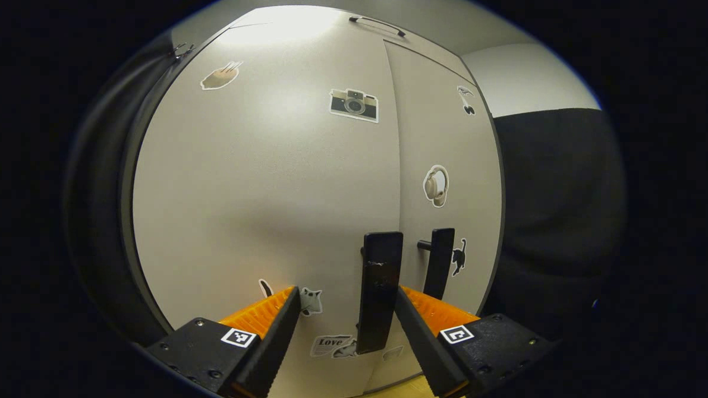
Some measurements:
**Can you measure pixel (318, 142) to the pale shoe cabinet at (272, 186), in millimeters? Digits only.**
60

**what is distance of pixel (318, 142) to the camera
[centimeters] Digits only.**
16.1

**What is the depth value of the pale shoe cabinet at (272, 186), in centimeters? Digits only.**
14.5

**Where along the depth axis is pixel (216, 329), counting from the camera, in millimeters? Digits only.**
51

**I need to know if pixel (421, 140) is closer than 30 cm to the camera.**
Yes

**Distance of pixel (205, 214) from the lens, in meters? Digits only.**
0.123

